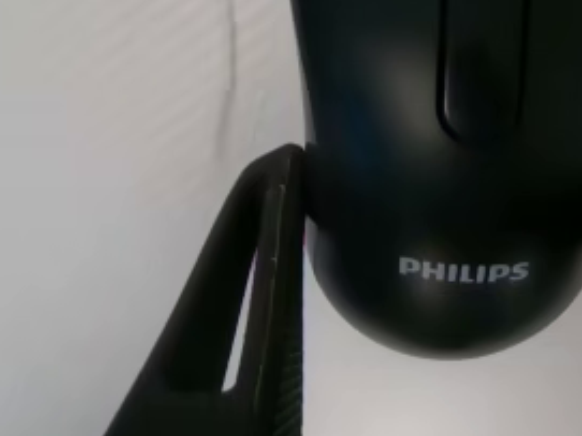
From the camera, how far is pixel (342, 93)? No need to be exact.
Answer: 10 cm
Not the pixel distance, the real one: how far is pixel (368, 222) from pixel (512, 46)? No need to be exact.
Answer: 4 cm
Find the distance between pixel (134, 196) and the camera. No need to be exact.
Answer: 21 cm
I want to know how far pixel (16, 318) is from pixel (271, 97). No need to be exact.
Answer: 11 cm
